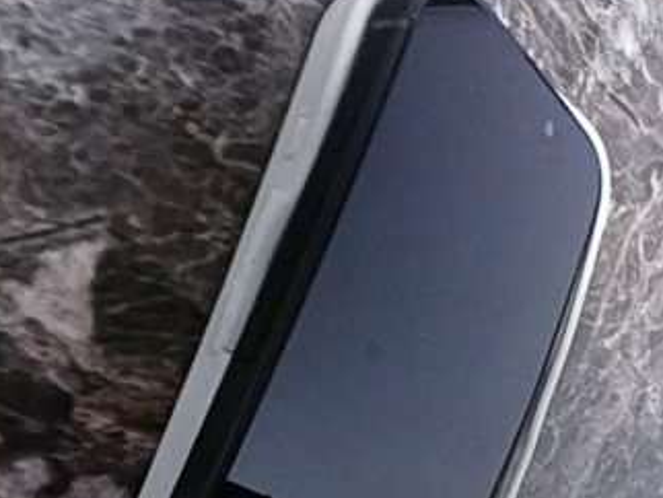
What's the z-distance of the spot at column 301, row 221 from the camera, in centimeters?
10.4
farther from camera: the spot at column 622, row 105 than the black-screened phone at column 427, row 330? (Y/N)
Y.
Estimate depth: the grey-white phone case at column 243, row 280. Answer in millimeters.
107
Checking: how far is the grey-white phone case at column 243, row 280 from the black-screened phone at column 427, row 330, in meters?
0.034
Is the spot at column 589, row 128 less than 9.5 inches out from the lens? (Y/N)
Y.
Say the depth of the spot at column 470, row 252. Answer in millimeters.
124
